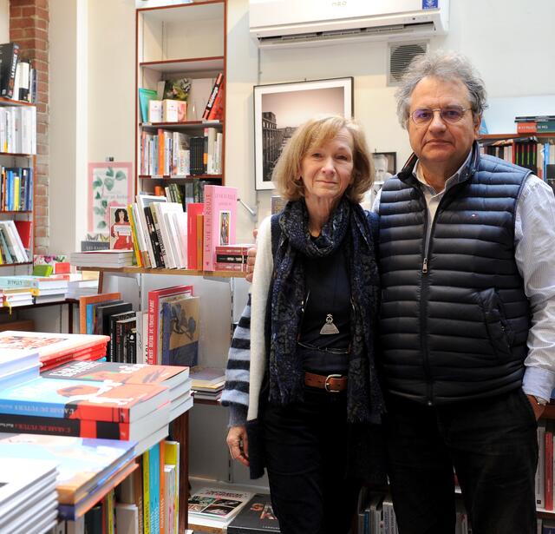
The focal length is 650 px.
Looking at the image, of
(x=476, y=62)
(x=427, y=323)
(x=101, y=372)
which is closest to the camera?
(x=101, y=372)

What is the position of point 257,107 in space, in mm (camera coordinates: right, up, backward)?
(-141, 1102, -4508)

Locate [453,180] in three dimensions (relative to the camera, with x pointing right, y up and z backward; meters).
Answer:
(0.43, 0.21, -1.59)

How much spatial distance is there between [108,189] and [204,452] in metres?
2.65

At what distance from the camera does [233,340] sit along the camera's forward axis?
1791mm

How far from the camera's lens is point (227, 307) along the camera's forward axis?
2.92m

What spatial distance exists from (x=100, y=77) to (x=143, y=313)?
2.89 m

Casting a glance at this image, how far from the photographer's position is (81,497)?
859 mm

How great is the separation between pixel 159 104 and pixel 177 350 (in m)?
2.62

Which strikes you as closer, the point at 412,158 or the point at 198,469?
the point at 412,158

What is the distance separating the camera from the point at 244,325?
5.82 ft

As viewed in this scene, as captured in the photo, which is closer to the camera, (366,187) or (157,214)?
(366,187)

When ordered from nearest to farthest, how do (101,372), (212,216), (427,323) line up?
(101,372), (427,323), (212,216)

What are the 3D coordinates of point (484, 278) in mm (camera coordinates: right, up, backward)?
(484, -26, -1526)

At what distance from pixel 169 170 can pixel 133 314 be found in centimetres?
213

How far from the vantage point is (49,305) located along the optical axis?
3350 millimetres

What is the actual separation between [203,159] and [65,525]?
4.00 meters

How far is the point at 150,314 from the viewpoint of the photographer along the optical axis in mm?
2762

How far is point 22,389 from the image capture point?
1.10 meters

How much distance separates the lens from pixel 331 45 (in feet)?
14.3

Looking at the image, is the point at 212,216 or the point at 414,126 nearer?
the point at 414,126

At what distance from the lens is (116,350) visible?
2820mm

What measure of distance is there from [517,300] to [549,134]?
6.81 ft
